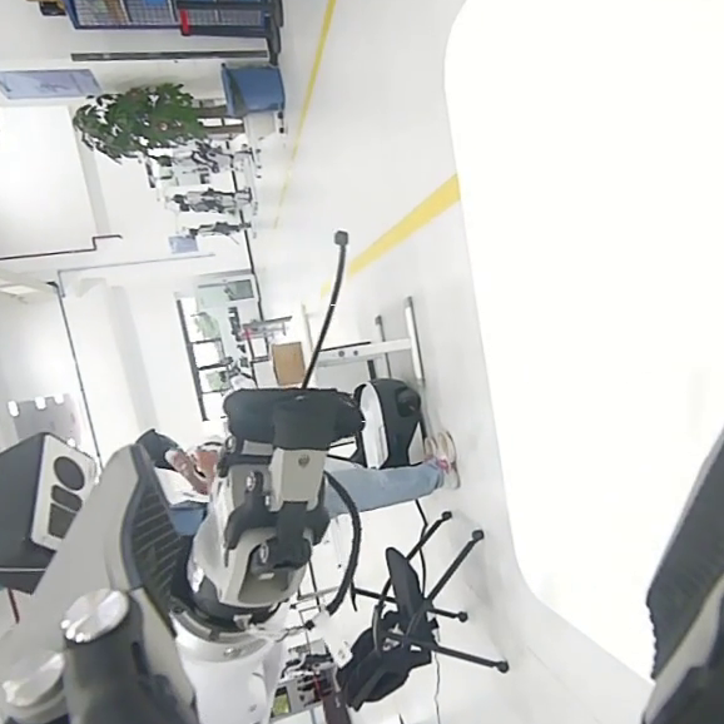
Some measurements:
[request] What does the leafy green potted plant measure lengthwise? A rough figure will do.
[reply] 1.1 metres
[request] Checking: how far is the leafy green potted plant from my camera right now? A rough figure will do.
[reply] 5.1 metres
